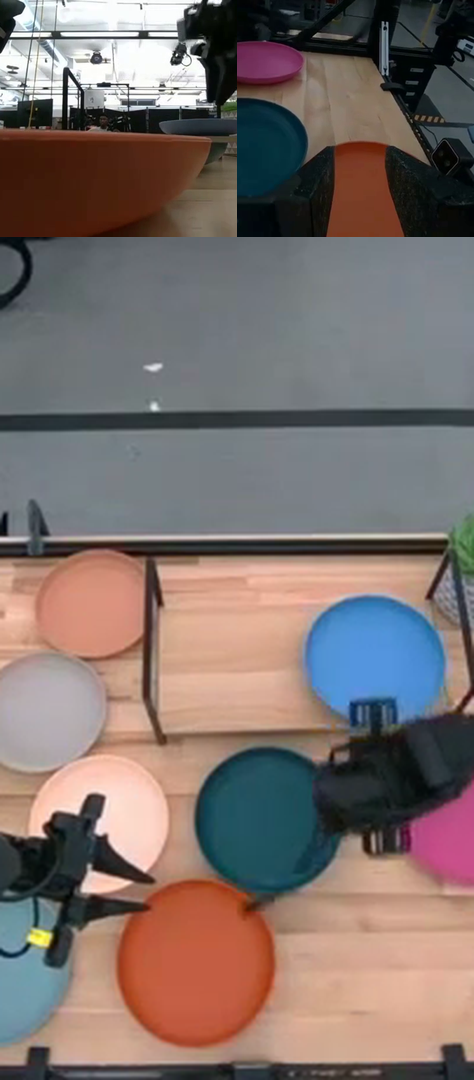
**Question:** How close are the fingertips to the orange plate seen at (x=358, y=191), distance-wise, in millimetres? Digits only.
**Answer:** 184

